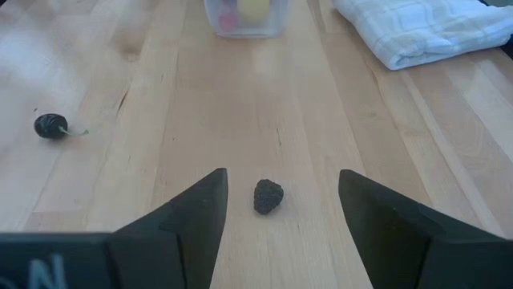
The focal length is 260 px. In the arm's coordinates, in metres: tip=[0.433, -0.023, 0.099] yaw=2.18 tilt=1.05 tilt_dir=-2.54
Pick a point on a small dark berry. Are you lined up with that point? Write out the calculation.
Small dark berry: at (268, 189)
Going straight down, the gripper lands at: (269, 262)
Gap right in the picture ≈ 0.000 m
Gap up in the picture ≈ 0.050 m
Picture right, in the arm's axes = (cos(yaw), sin(yaw)) = (cos(2.18), sin(2.18)) = (-0.572, 0.820)
Picture up, in the arm's axes = (-sin(yaw), cos(yaw)) = (-0.820, -0.572)
Move = gap right × picture right + gap up × picture up = 0.000 × (-0.572, 0.820) + 0.050 × (-0.820, -0.572) = (-0.041, -0.029) m
Target = tip + move = (0.433, -0.023) + (-0.041, -0.029) = (0.392, -0.052) m
Distance to move = √((-0.041)² + (-0.029)²) = 0.050 m
Lined up (within 0.02 m)? 0.050 ≥ 0.02, so no
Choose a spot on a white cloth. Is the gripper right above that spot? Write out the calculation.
White cloth: at (415, 32)
Going straight down, the gripper lands at: (269, 262)
Gap right in the picture ≈ 0.173 m
Gap up in the picture ≈ 0.240 m
Picture right, in the arm's axes = (cos(yaw), sin(yaw)) = (cos(2.18), sin(2.18)) = (-0.572, 0.820)
Picture up, in the arm's axes = (-sin(yaw), cos(yaw)) = (-0.820, -0.572)
Move = gap right × picture right + gap up × picture up = 0.173 × (-0.572, 0.820) + 0.240 × (-0.820, -0.572) = (-0.296, 0.005) m
Target = tip + move = (0.433, -0.023) + (-0.296, 0.005) = (0.137, -0.018) m
Distance to move = √((-0.296)² + 0.005²) = 0.296 m
Lined up (within 0.02 m)? 0.296 ≥ 0.02, so no
